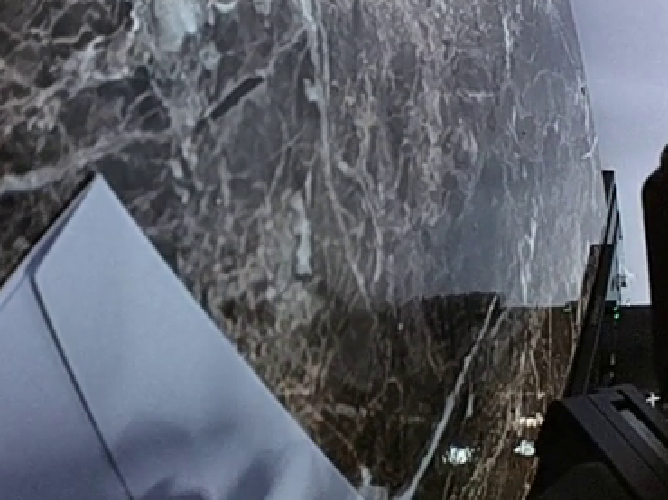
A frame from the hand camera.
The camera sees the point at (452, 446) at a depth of 19 cm.
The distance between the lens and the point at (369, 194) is 15 cm.
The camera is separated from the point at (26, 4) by 7 cm.
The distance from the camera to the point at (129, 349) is 8 cm.
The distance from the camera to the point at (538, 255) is 29 cm.
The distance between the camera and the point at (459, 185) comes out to 20 cm.
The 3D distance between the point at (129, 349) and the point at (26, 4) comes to 5 cm.
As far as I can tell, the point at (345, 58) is 14 cm from the camera.
